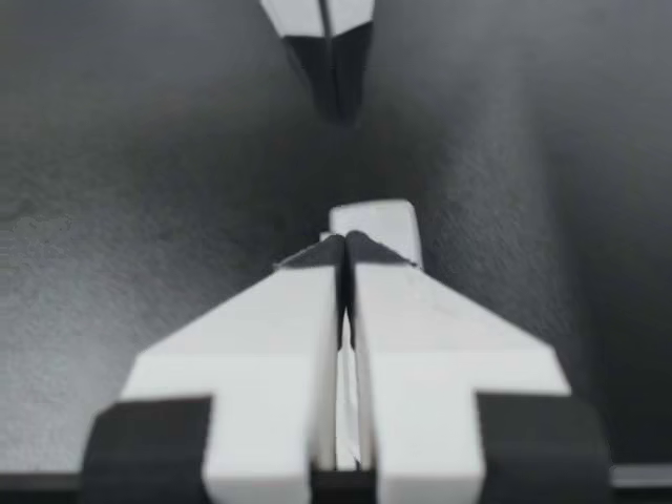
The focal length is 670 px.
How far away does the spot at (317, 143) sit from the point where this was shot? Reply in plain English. In this image, the depth of the spot at (317, 143) is roughly 41.5 cm.
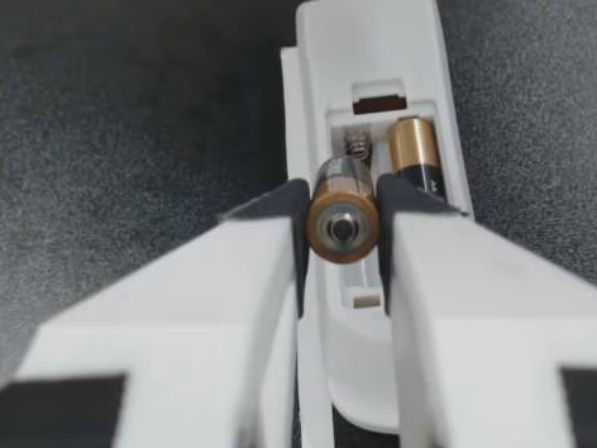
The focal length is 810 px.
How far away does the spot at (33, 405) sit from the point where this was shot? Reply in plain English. In this image, the depth of the spot at (33, 405) is roughly 6.2 cm.
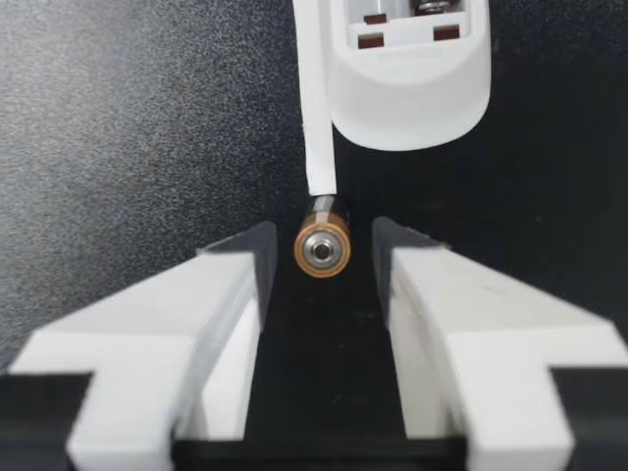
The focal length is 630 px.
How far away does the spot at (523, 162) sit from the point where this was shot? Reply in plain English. In this image, the depth of the spot at (523, 162) is roughly 19.3 cm.
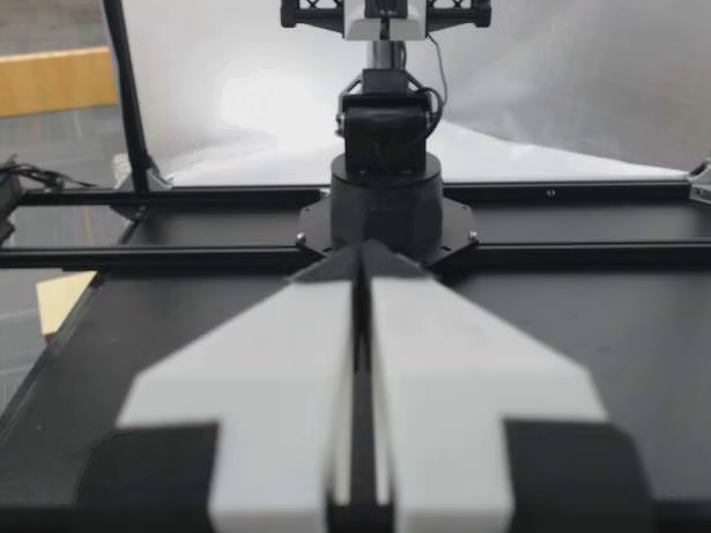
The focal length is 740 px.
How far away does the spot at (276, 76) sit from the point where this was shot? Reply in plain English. In this image, the depth of the spot at (276, 76) is roughly 91.1 cm.
